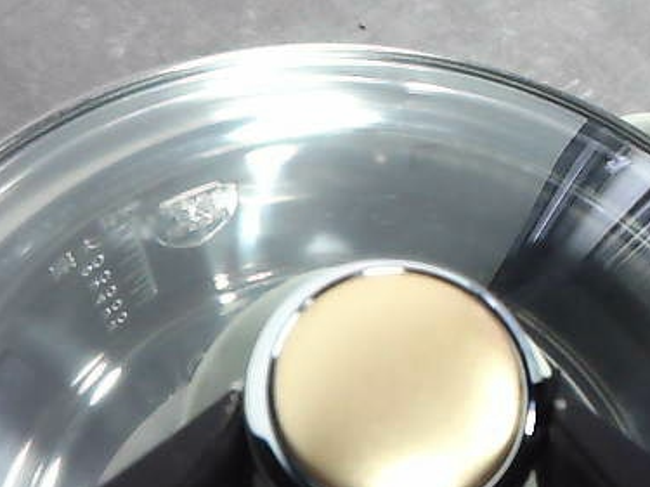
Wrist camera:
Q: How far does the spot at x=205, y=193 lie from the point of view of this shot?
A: Depth: 21.2 centimeters.
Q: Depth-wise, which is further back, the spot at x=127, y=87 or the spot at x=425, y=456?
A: It would be the spot at x=127, y=87.
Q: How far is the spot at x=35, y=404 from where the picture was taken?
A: Approximately 19.6 centimeters.
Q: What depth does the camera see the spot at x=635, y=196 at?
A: 20.4 centimeters, roughly.
